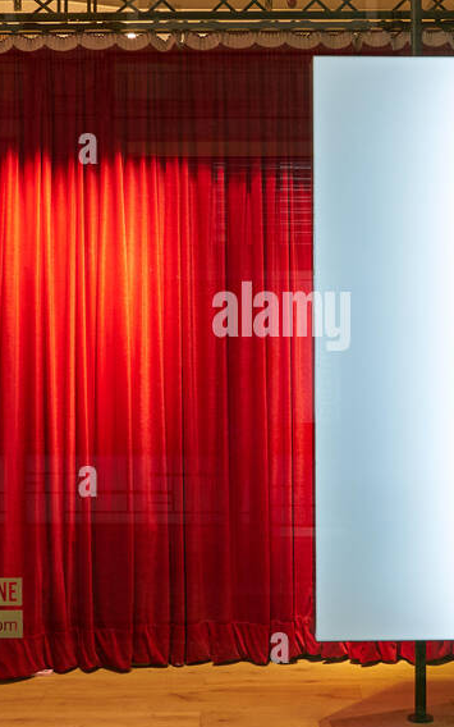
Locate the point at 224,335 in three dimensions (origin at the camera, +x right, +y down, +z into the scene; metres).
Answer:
(-0.01, -0.08, 3.49)

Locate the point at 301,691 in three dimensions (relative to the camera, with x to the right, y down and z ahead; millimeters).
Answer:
(220, 969, 3434)

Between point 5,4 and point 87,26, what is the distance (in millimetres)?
251

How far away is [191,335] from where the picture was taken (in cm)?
355

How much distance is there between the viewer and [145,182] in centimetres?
347

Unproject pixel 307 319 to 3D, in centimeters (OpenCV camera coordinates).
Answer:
(23, -12, 331)

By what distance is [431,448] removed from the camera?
326 centimetres

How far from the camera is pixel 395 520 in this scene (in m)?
3.28

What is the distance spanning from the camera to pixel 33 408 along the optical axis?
3.52m

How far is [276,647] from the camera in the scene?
3.48 metres

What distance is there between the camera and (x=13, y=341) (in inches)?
141

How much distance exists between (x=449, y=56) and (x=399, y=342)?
821mm

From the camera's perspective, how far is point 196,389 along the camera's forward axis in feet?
11.4

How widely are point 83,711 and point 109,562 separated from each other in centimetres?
45

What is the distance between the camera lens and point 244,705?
3467 mm

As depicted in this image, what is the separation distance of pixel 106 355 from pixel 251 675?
1.06m

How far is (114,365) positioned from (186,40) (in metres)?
0.98

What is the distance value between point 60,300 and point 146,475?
24.3 inches
